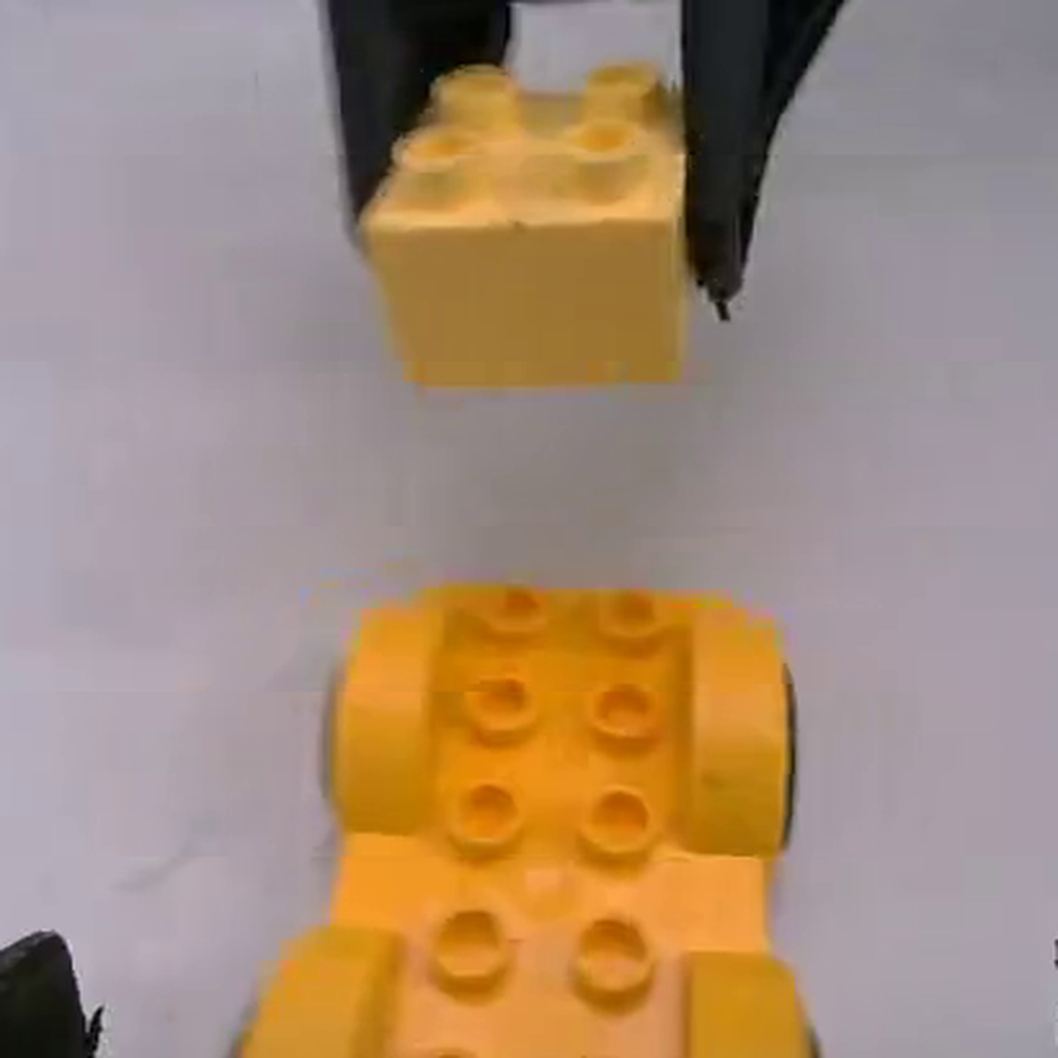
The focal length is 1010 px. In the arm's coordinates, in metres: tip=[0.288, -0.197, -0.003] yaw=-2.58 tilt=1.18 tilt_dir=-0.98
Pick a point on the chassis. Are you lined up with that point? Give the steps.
Chassis: at (550, 894)
Going straight down, the gripper lands at: (585, 1037)
Gap right in the picture ≈ -0.003 m
Gap up in the picture ≈ 0.016 m
Picture right, in the arm's axes = (cos(yaw), sin(yaw)) = (cos(-2.58), sin(-2.58)) = (-0.846, -0.533)
Picture up, in the arm's axes = (-sin(yaw), cos(yaw)) = (0.533, -0.846)
Move = gap right × picture right + gap up × picture up = -0.003 × (-0.846, -0.533) + 0.016 × (0.533, -0.846) = (0.011, -0.012) m
New position = tip + move = (0.288, -0.197) + (0.011, -0.012) = (0.299, -0.209) m
Distance to move = √(0.011² + (-0.012)²) = 0.016 m
Lined up (within 0.02 m)? 0.016 < 0.02, so yes
